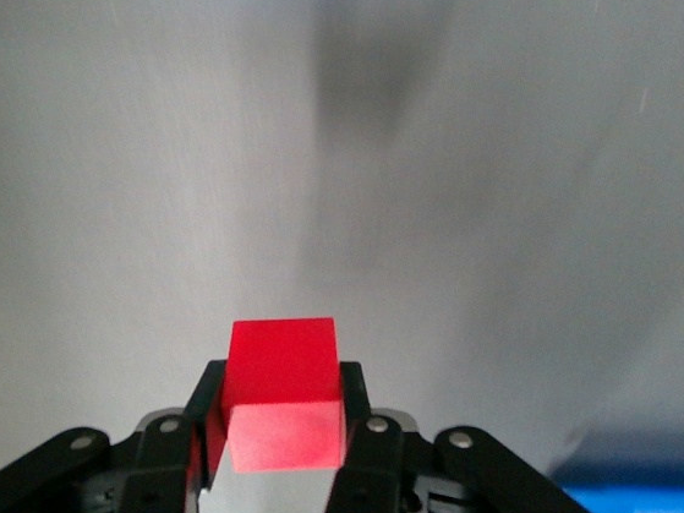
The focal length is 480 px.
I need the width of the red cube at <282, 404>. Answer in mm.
33 mm
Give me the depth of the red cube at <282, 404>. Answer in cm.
13.0 cm
